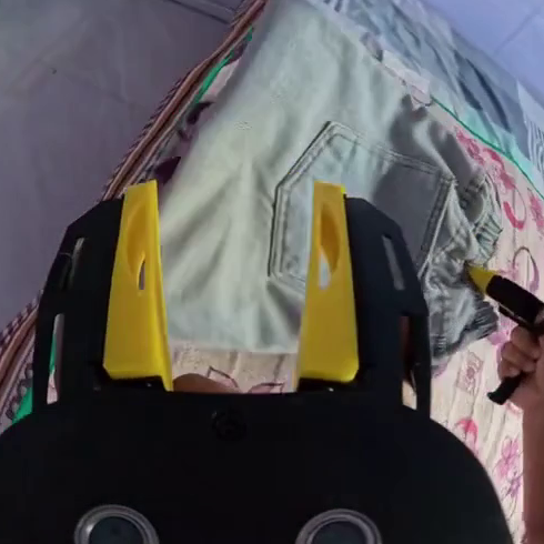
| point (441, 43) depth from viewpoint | 85.6cm |
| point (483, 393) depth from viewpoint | 63.5cm |
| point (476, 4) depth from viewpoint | 81.9cm |
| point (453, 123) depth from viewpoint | 75.5cm |
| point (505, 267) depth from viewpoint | 70.6cm |
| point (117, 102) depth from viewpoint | 109.6cm |
